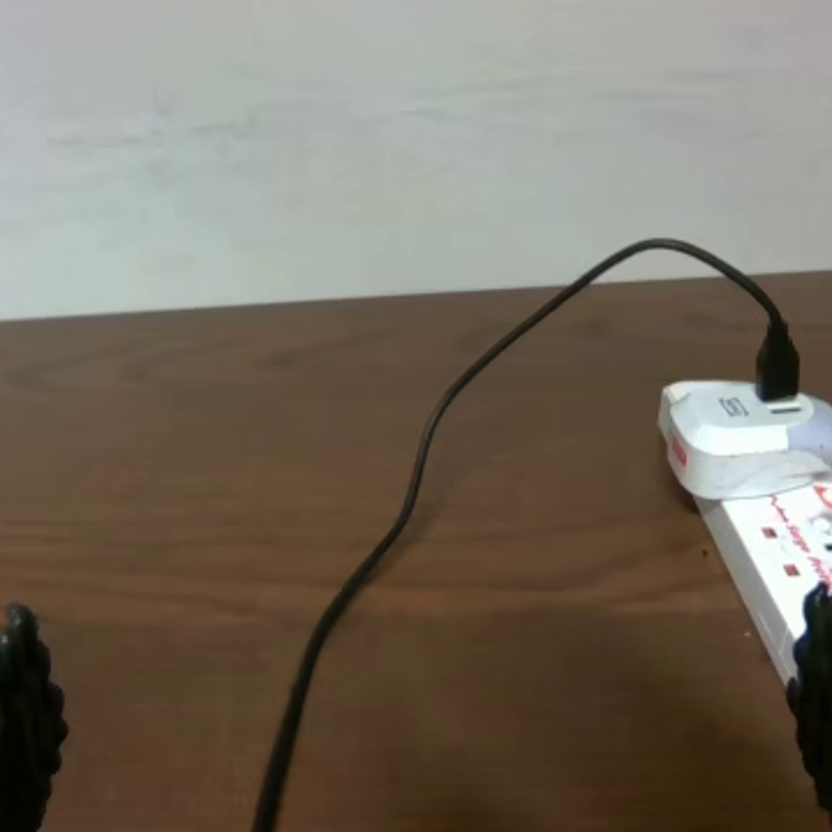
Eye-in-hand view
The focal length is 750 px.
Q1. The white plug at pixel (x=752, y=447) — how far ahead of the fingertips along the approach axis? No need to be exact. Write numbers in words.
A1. twenty-one centimetres

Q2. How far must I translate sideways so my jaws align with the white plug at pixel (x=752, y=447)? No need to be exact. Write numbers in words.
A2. right fourteen centimetres

